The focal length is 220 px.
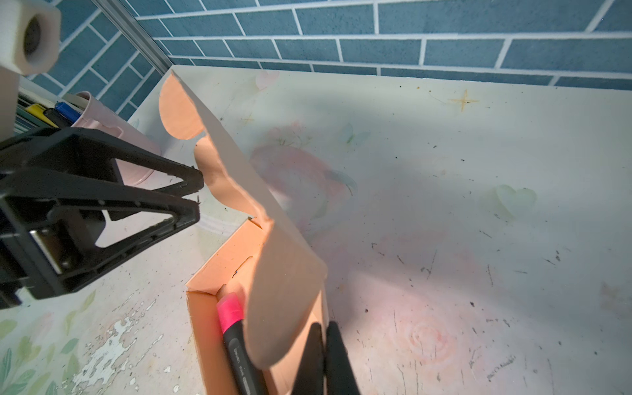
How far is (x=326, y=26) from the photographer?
33.8 cm

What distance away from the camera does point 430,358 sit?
19.9 cm

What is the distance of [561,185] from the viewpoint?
22.6 cm

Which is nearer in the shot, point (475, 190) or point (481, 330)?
point (481, 330)

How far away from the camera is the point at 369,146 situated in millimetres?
307

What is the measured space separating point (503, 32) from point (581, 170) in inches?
6.52

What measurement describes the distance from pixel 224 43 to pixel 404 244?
50.0 cm

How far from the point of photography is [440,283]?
22.0cm

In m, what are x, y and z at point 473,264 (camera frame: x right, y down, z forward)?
(0.151, 0.055, 0.219)

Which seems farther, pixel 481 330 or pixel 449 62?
pixel 449 62

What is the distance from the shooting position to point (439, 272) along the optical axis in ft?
0.73

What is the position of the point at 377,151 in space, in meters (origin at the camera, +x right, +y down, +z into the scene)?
(0.079, -0.067, 0.300)

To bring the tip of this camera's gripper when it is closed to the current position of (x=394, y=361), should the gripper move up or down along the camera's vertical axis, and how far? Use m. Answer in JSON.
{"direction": "down", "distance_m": 0.084}

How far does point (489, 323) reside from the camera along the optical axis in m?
0.20

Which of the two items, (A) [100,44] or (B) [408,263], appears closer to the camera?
(B) [408,263]

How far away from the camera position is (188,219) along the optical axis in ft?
0.48

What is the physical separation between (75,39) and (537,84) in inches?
31.86

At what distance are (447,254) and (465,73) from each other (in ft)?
0.80

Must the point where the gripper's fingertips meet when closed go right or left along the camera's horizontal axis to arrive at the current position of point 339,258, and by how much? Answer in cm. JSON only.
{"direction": "right", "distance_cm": 2.3}

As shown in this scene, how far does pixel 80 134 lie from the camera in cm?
12.1

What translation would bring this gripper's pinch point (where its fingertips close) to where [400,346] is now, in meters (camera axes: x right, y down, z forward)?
(0.075, 0.073, 0.113)

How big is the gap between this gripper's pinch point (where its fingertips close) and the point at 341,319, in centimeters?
14.9

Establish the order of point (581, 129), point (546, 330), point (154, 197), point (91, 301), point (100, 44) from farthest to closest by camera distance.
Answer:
point (100, 44), point (91, 301), point (581, 129), point (546, 330), point (154, 197)

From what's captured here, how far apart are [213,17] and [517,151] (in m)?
0.53

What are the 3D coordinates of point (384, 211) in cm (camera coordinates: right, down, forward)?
(7.8, 0.7, 26.4)

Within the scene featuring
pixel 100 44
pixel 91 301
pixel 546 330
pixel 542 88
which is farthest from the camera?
pixel 100 44

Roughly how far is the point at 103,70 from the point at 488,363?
0.80 m
